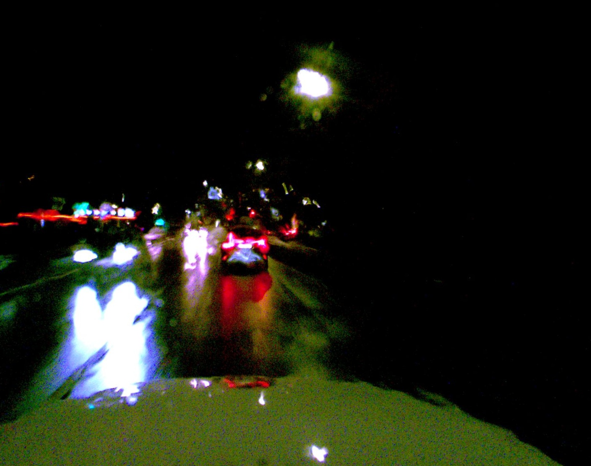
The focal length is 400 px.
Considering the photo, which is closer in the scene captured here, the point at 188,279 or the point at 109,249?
the point at 188,279

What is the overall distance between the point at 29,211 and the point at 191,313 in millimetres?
22890

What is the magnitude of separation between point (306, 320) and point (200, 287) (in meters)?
4.09

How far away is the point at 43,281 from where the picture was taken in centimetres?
1052

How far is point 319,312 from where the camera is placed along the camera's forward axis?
7.48m

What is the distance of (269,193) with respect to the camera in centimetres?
3894

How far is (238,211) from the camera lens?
35.3 m

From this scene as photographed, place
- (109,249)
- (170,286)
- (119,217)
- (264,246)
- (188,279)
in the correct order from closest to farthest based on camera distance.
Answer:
(170,286) → (188,279) → (109,249) → (264,246) → (119,217)

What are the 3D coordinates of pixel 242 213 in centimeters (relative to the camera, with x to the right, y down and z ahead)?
(-471, -168, 3534)

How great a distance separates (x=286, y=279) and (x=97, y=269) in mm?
6017

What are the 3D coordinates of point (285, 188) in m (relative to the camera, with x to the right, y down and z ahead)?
(-0.73, -2.95, 27.01)

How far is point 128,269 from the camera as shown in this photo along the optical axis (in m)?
12.7

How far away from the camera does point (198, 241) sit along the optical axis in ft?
153

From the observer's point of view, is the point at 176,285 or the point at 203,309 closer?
the point at 203,309

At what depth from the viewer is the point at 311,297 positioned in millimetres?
8878

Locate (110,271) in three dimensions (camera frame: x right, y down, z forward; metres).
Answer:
(-5.95, 1.24, 12.33)

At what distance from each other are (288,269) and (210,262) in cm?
285

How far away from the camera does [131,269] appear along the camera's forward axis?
1284cm

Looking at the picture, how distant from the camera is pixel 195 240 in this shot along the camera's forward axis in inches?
1831

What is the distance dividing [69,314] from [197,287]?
372 centimetres

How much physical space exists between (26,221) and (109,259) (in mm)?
15929

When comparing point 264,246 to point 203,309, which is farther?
point 264,246

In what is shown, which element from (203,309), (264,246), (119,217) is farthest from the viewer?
(119,217)
